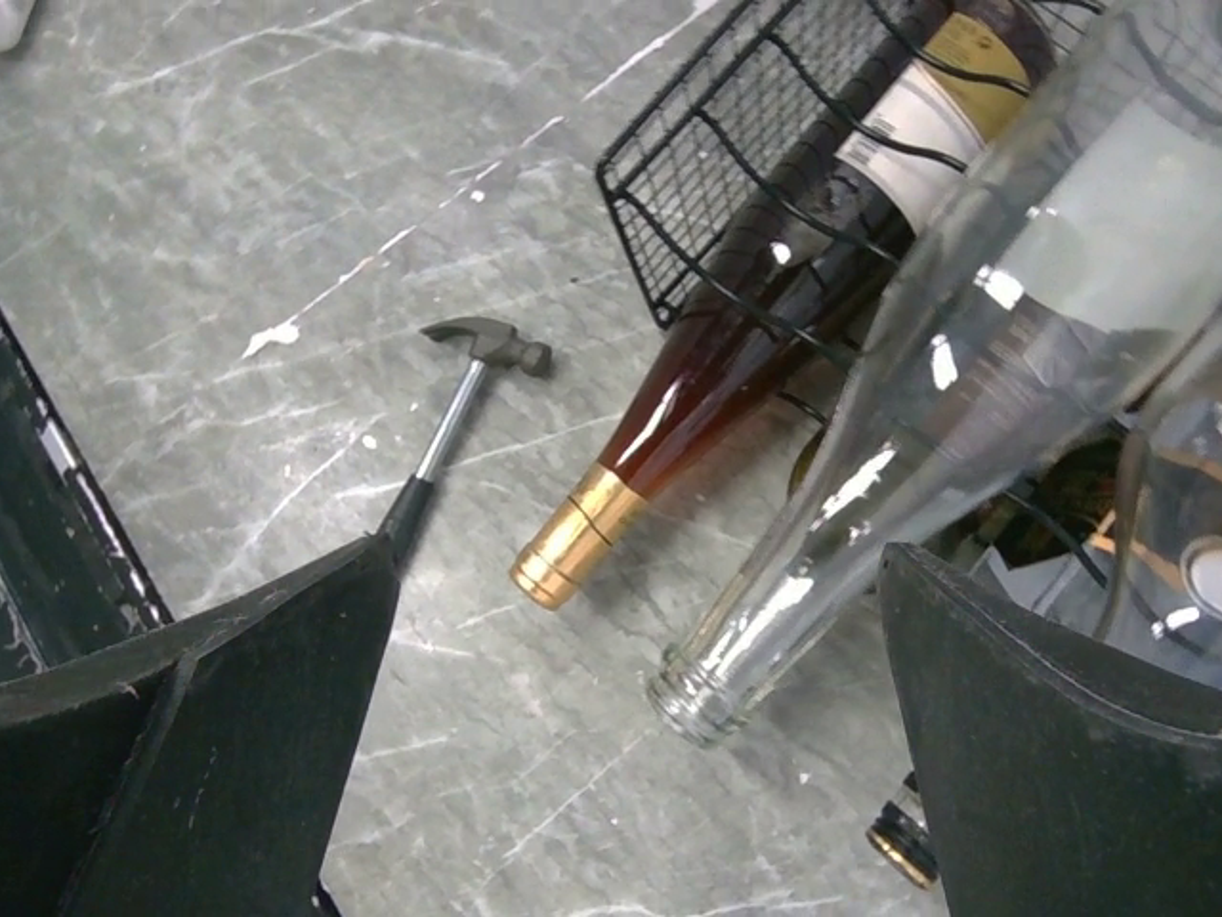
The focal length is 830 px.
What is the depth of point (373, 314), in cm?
43.8
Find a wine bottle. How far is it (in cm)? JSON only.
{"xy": [1207, 104], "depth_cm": 24.0}
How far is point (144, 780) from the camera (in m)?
0.079
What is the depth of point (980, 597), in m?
0.109
